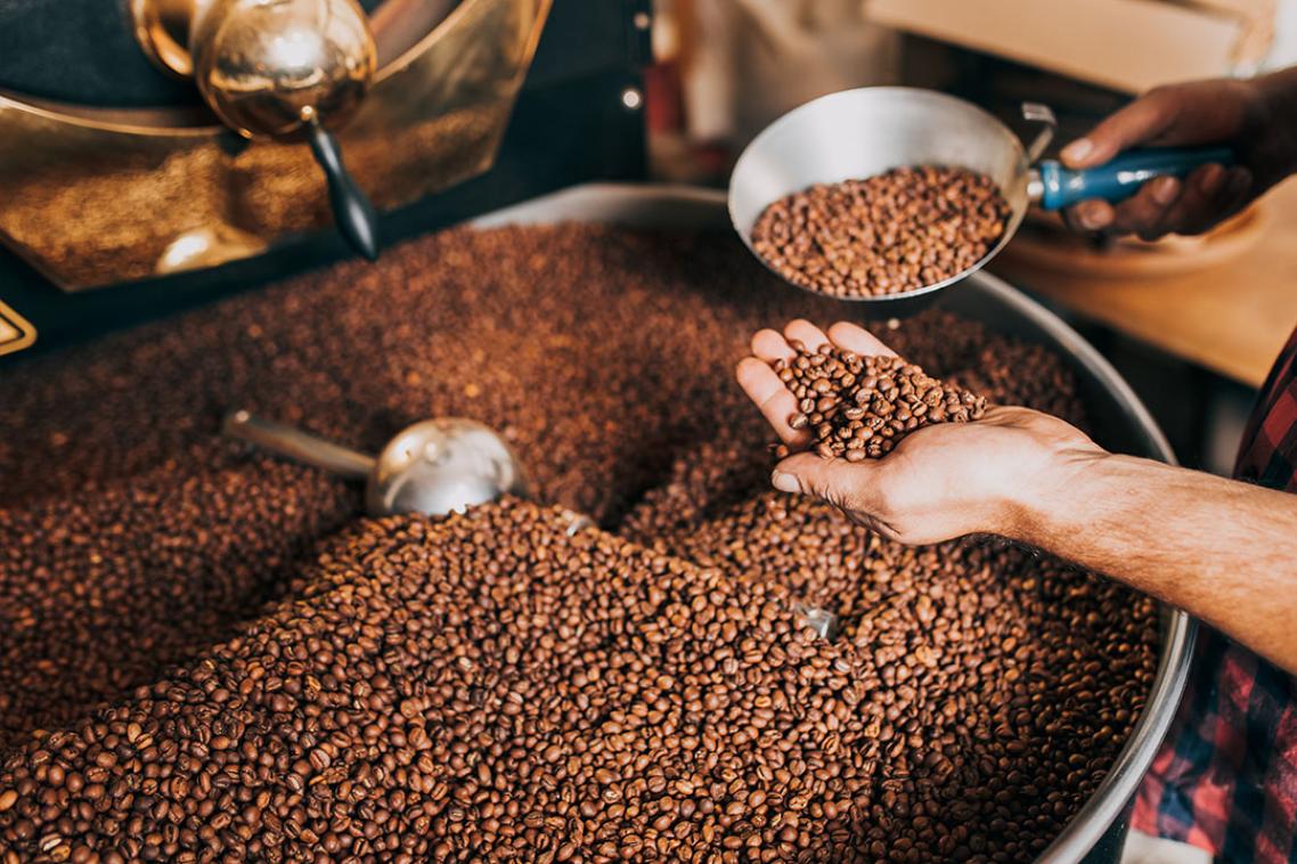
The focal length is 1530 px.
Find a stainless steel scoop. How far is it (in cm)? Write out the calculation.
Pixel: (931, 141)
Endpoints: (741, 157), (1231, 161)
Size in the image = √((1231 − 741)² + (161 − 157)²) = 490 px
True size ≈ 30.0 cm
Depth = focal length × true size / size in the image = 1530 × 30.0 / 490 = 93.7 cm
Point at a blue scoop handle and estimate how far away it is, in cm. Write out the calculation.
Pixel: (1122, 176)
Endpoints: (1042, 190), (1231, 152)
Size in the image = √((1231 − 1042)² + (190 − 152)²) = 193 px
True size ≈ 11.3 cm
Depth = focal length × true size / size in the image = 1530 × 11.3 / 193 = 89.6 cm
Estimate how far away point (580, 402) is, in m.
1.01
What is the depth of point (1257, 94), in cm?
89.4
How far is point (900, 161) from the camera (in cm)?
95.8
